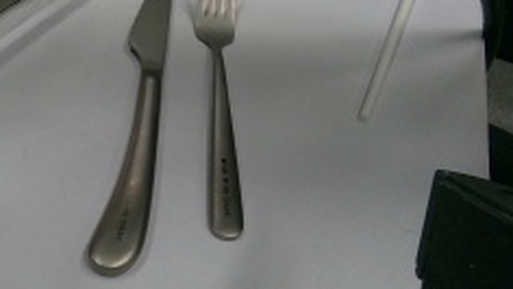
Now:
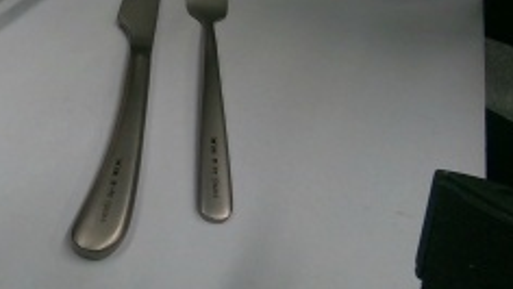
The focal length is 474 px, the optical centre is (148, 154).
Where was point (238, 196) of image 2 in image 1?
[247, 215]
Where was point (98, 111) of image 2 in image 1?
[112, 133]
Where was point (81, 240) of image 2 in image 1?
[98, 257]
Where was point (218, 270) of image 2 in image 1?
[230, 286]
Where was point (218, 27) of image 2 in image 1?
[226, 51]
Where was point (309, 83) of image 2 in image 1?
[315, 104]
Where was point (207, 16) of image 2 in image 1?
[215, 41]
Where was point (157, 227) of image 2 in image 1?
[171, 244]
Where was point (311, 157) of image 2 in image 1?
[319, 176]
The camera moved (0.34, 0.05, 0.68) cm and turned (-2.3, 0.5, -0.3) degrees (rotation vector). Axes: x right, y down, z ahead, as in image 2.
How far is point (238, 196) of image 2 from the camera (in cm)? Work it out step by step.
Match in image 1: (247, 215)
Lens distortion: small
With the camera's turn undone = (247, 215) rotated by (2.3, -0.5, 0.3) degrees = (242, 196)
Shift in x = 242 - 238 = 4 px, too small to triangulate
Estimated depth ≈ 18.4 cm
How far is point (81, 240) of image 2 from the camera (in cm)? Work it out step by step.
Match in image 1: (98, 257)
Lens distortion: small
With the camera's turn undone = (98, 257) rotated by (2.3, -0.5, 0.3) degrees = (94, 237)
Shift in x = 94 - 81 = 13 px
Pixels from centre = 94 - 148 = -54 px
Depth = (focal length * move right - pixels from centre * move ahead) / shift = (474 * 0.34 - (-54) * 0.68) / 13 = (161.16 - (-36.72)) / 13 = 197.88 / 13 = 15.2 cm
